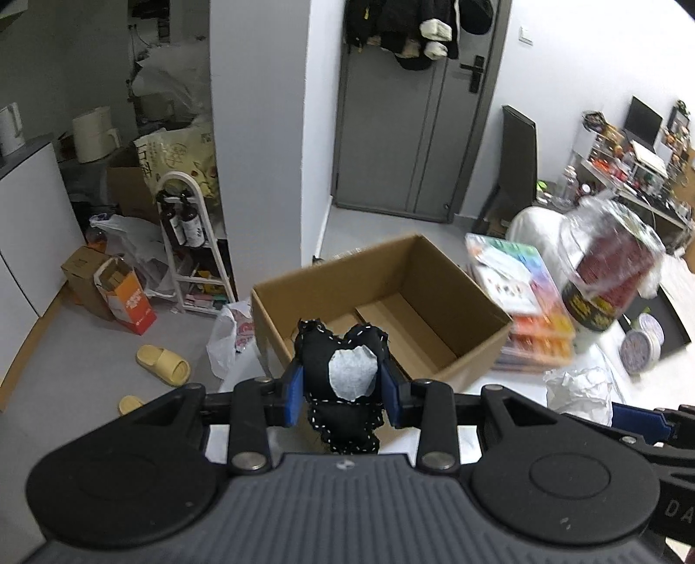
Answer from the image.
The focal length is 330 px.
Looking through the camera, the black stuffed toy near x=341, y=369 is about 14 cm away.
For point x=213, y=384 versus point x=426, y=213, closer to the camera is point x=213, y=384.
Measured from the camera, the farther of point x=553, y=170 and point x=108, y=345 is point x=553, y=170.
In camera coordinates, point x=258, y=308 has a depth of 27 cm.
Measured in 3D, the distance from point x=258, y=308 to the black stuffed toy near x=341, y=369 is 15 cm.
